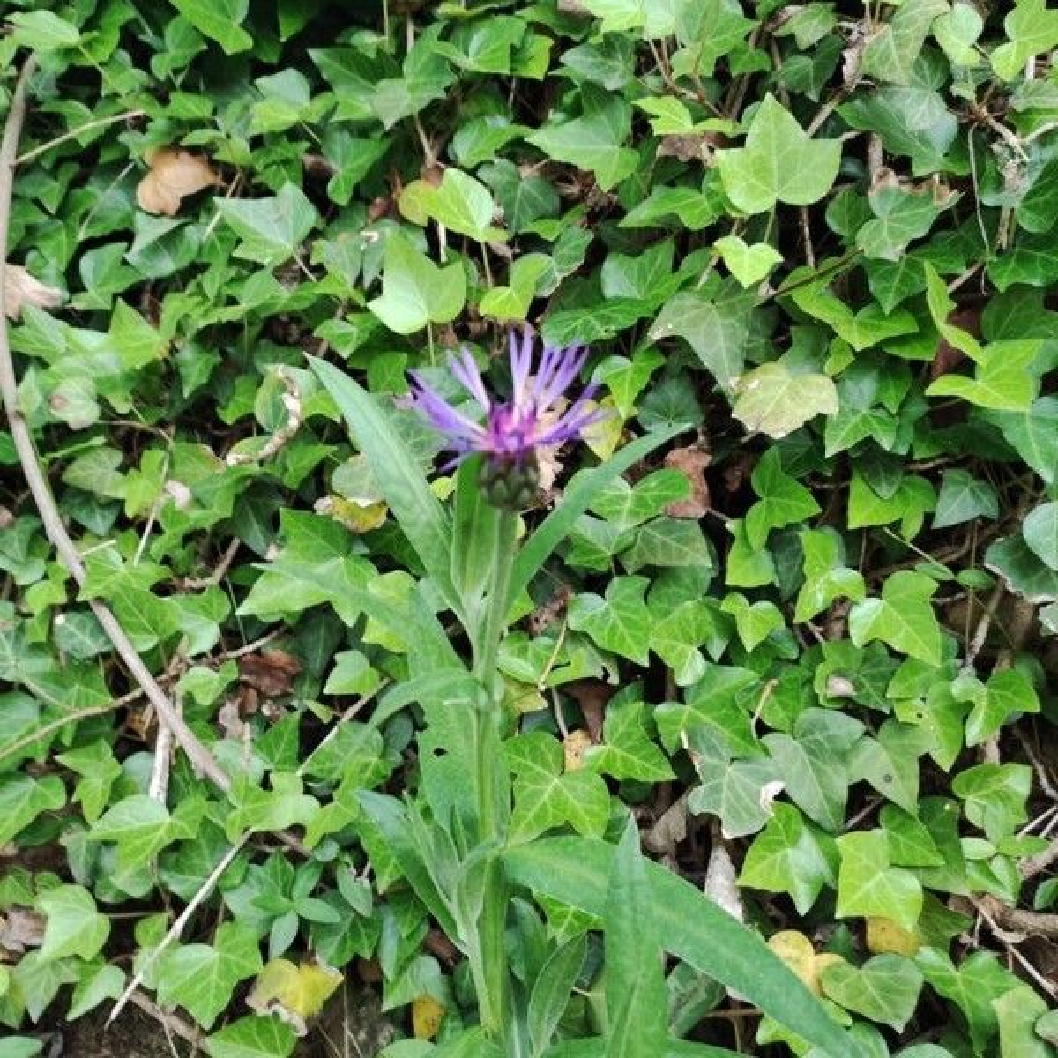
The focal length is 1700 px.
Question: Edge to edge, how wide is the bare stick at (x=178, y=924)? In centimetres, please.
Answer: around 0.4 cm

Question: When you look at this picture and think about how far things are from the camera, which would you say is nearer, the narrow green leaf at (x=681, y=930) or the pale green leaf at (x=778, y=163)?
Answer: the narrow green leaf

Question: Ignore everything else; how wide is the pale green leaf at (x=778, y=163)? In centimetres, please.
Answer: around 5.1 cm

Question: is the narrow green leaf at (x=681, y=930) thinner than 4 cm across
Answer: yes

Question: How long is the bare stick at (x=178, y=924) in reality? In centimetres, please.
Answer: around 10.5 cm

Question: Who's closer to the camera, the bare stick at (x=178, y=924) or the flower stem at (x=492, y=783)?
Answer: the flower stem

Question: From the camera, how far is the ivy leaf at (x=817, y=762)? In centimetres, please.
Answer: around 70.4 cm

